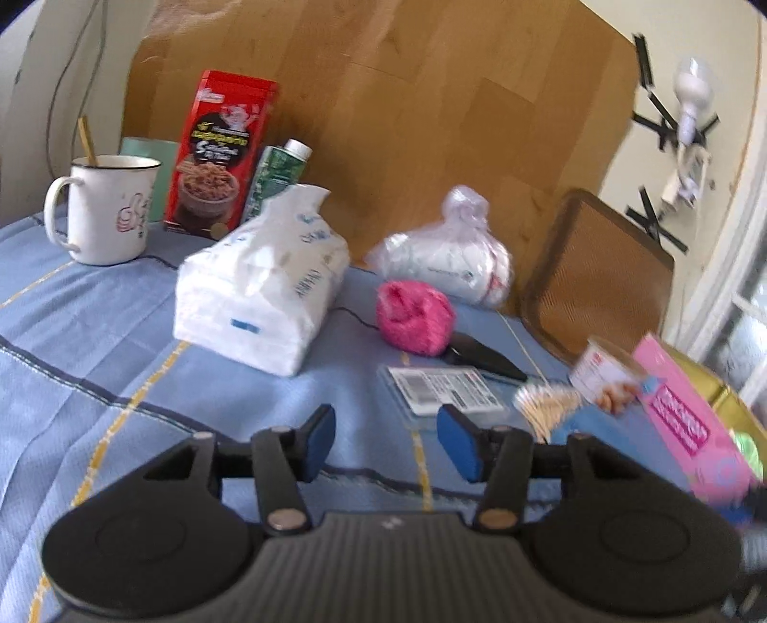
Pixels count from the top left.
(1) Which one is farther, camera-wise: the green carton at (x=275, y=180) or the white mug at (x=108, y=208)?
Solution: the green carton
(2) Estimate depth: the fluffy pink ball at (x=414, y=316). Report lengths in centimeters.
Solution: 26.9 cm
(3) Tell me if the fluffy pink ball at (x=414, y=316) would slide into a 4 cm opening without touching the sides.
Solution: no
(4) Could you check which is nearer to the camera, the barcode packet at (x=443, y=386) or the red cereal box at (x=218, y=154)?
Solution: the barcode packet
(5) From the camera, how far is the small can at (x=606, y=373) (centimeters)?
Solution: 31.5 cm
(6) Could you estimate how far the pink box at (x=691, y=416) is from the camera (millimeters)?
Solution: 278 mm
